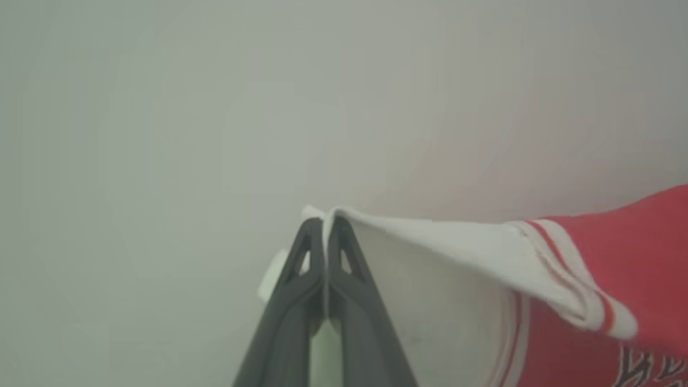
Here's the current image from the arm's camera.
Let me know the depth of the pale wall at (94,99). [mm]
216 millimetres

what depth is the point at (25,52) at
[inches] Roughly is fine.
8 inches

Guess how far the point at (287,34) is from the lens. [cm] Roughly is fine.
23 centimetres

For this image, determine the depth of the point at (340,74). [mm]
242 millimetres

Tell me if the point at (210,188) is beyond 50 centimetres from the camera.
No

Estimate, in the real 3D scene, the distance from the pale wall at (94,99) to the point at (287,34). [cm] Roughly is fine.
13 centimetres

